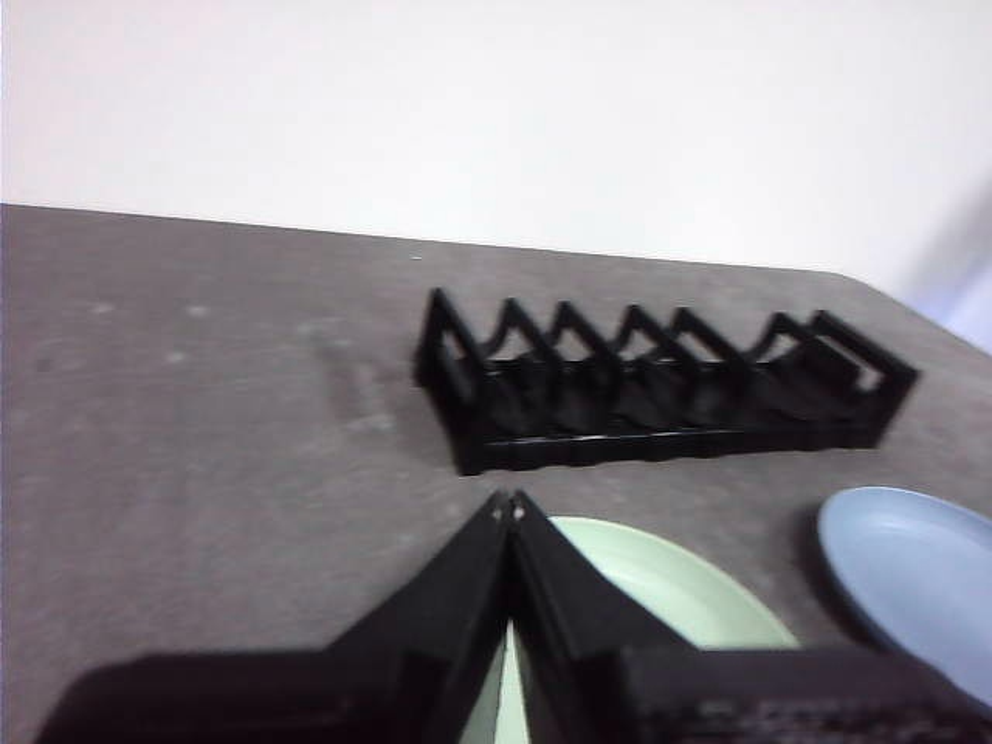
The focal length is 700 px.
how far do I still have to push forward to be even with the green plate @ (667, 597)
In centimeters, please. Digits only.
20.8
What's the vertical misalignment between the gripper heading and the green plate @ (667, 597), seen in the wrist cam? In centimeters, please.
down: 18.2
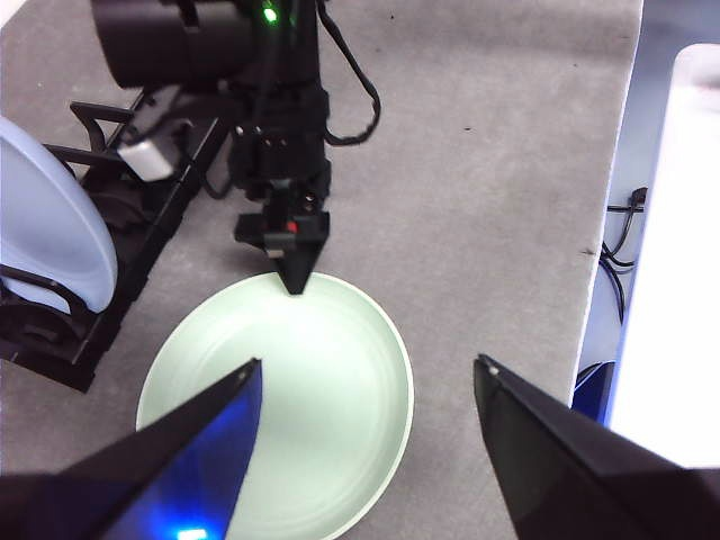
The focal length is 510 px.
how far do I still have to push forward to be even with the black plate rack @ (66, 326)
In centimeters, please. Digits only.
26.7
What's the vertical misalignment between the gripper heading and the pale green plate @ (281, 405), seen in the wrist cam? In centimeters, please.
down: 15.9
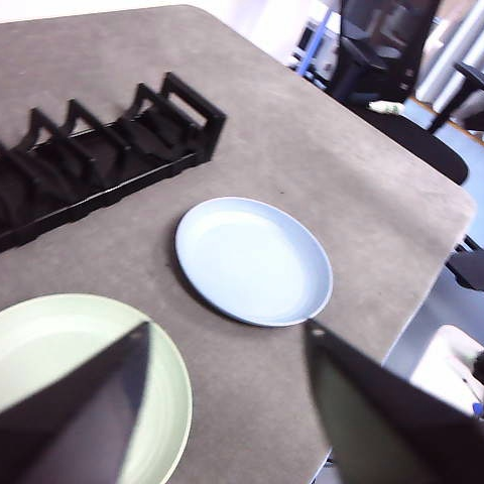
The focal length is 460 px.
how far do I still have to push forward to be even with the green plate @ (28, 355)
In centimeters, please. Digits only.
23.2
What's the vertical misalignment between the gripper heading and the green plate @ (28, 355), seen in the wrist cam? In centimeters, please.
down: 16.5
